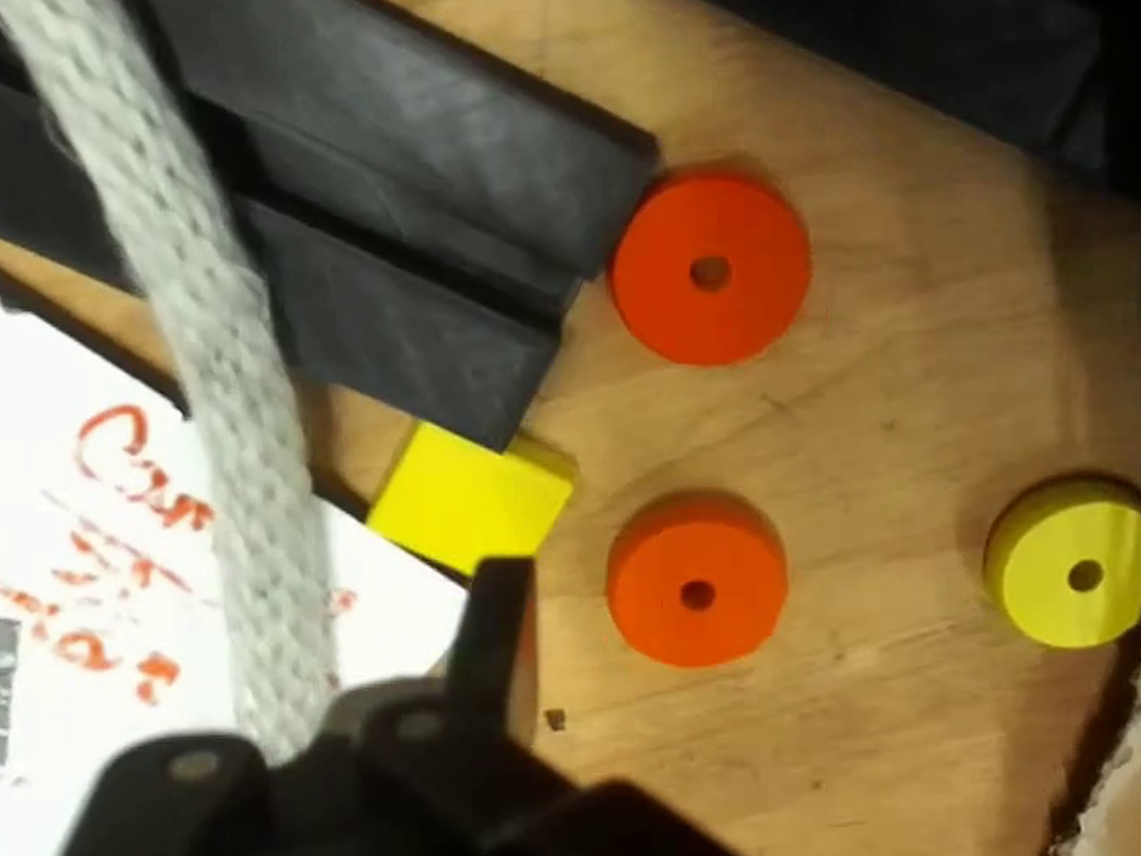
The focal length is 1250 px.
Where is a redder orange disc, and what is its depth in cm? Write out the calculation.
Location: (709, 218)
Edge pixels: (666, 358), (761, 179)
Apparent size = √((761 − 666)² + (358 − 179)²) = 203 px
Real size ≈ 3.6 cm
Depth = focal length × real size ÷ apparent size = 1250 × 3.6 ÷ 203 = 22.2 cm
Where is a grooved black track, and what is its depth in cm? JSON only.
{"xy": [399, 92], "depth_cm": 20.5}
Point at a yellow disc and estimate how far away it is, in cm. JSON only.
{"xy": [1051, 552], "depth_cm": 25.3}
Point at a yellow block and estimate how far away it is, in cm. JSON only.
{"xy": [475, 497], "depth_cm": 23.8}
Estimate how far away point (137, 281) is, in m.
0.20
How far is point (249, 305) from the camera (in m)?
0.21
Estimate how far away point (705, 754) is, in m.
0.28
